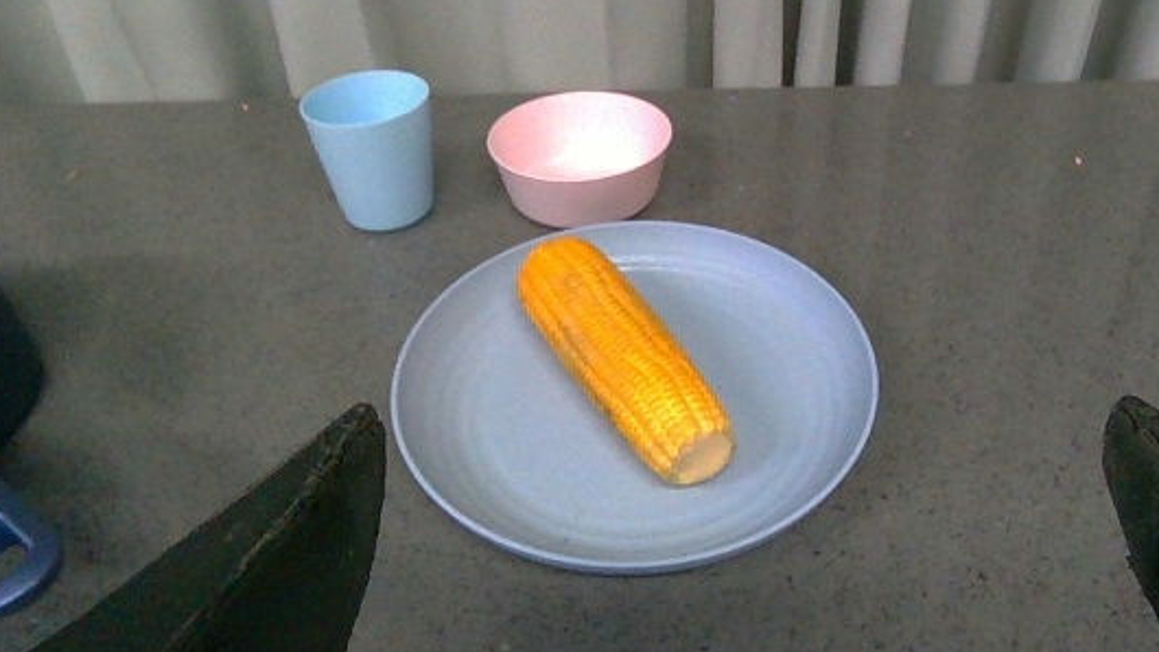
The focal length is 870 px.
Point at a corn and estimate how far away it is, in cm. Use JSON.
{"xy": [622, 357], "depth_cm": 38.3}
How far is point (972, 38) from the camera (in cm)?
72.3
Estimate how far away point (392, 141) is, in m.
0.516
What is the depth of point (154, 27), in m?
0.692
